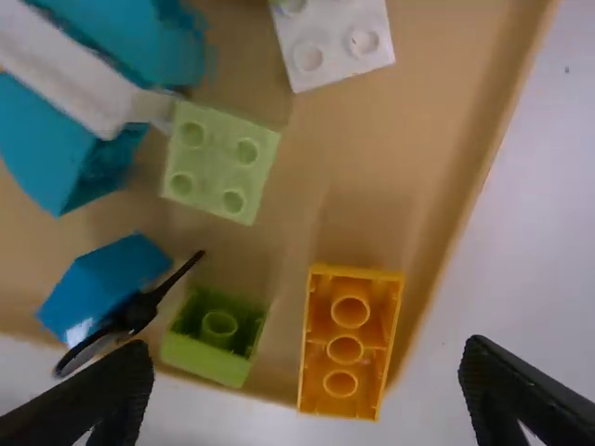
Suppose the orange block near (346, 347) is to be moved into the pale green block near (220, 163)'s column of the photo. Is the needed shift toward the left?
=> yes
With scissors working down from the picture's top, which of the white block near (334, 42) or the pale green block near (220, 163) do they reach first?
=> the white block
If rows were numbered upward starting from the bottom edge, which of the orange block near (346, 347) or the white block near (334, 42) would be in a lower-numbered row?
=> the orange block
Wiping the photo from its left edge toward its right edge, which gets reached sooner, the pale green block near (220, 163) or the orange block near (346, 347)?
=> the pale green block
